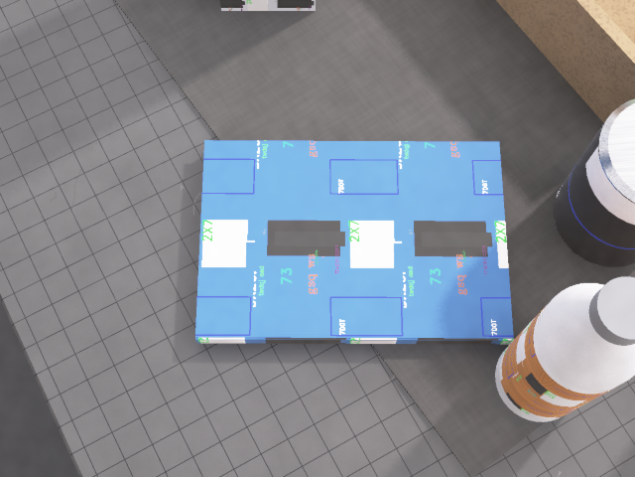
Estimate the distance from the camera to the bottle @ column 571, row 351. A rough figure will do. 0.45 meters
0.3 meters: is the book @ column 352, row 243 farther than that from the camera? yes
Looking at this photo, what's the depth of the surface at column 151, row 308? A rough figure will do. 0.60 meters
